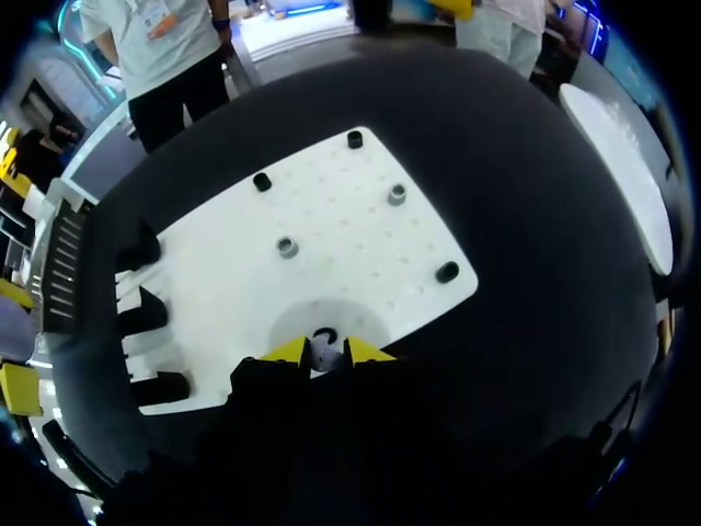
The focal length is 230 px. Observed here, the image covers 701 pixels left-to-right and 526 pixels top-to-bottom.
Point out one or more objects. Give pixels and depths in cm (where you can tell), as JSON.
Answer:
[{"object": "board", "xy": [330, 219], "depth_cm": 15.1}, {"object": "small white earbud", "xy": [325, 349]}]

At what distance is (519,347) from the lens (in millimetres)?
109

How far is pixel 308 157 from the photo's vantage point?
175mm

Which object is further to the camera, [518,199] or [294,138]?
[294,138]

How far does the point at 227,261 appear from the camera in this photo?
6.01 inches

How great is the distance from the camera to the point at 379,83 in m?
0.211

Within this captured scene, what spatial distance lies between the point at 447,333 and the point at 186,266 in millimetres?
192

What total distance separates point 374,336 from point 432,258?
0.059m

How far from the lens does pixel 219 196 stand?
175 millimetres

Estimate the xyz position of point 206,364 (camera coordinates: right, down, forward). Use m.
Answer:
(-0.091, 0.075, 0.130)

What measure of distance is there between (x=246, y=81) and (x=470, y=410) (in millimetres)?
1094

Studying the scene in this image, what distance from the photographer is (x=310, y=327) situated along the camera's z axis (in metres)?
0.131

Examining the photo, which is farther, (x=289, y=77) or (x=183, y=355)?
(x=289, y=77)

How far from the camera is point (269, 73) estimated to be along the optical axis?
118.1cm

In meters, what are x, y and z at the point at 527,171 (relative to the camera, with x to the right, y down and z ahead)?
(0.177, -0.079, 0.151)

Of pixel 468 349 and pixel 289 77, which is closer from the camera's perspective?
pixel 468 349

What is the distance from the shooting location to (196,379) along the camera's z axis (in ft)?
0.416

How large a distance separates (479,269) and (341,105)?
0.648ft
